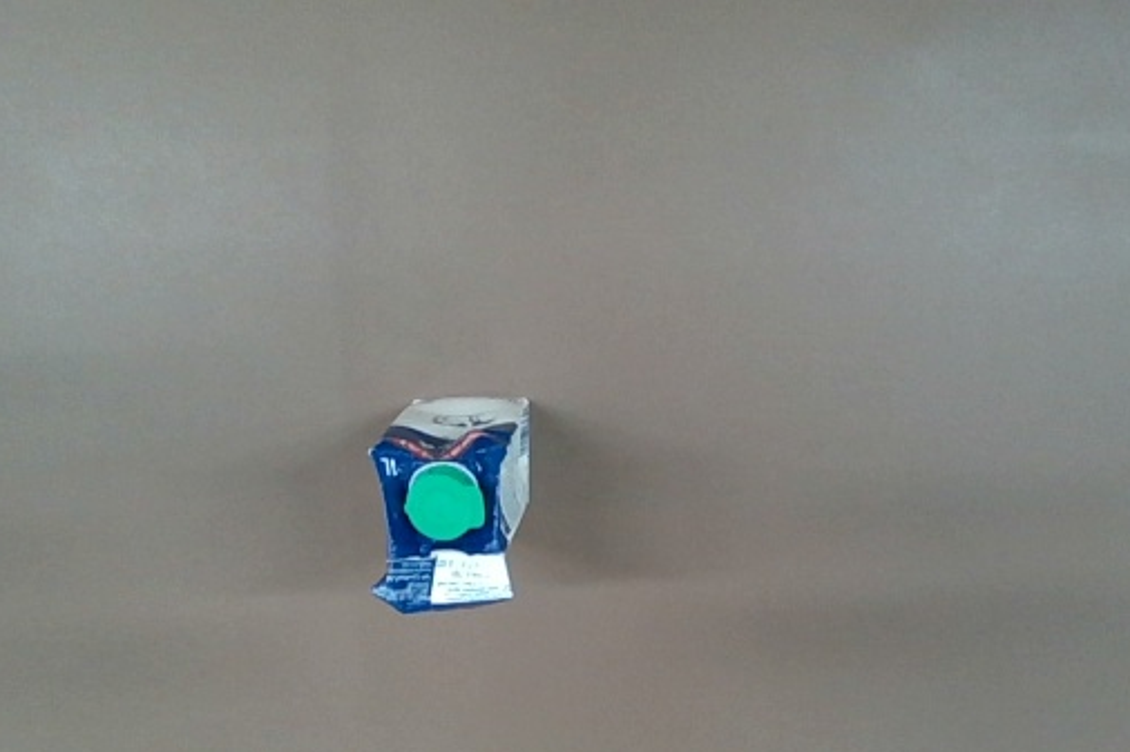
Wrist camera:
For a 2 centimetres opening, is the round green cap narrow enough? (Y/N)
N
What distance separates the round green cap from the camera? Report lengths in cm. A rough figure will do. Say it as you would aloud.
thirty-seven centimetres
